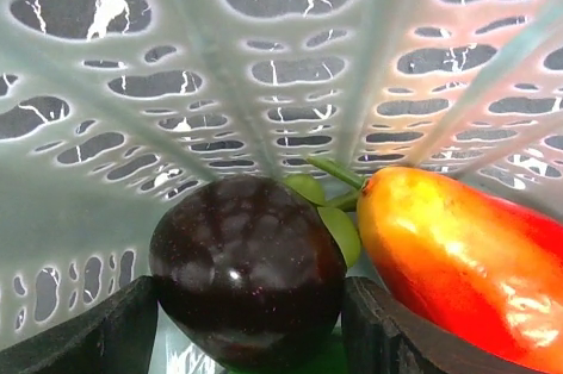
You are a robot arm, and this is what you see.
The estimated width of the dark maroon apple located at (248, 265) is 5 cm.
Seen from the camera, the dark maroon apple located at (248, 265) lies at a depth of 12 cm.
